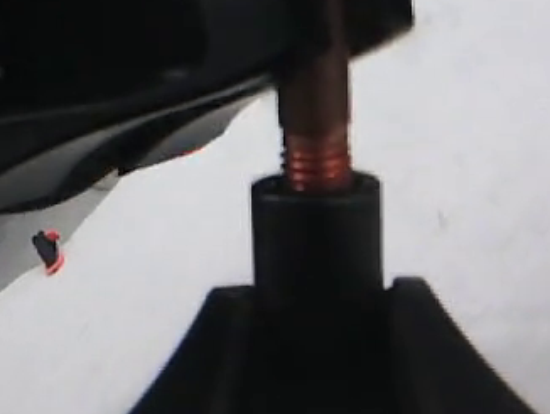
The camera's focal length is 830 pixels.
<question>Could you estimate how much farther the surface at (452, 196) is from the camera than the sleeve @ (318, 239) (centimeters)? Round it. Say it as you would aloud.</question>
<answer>thirty-seven centimetres</answer>
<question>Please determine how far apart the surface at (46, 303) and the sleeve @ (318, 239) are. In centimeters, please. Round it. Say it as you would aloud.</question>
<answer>sixty centimetres</answer>
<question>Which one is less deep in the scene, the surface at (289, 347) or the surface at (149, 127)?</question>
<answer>the surface at (289, 347)</answer>
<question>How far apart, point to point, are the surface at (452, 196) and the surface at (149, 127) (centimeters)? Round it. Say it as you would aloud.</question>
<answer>thirty-six centimetres</answer>
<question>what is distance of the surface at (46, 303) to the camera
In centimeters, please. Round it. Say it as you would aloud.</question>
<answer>sixty-eight centimetres</answer>
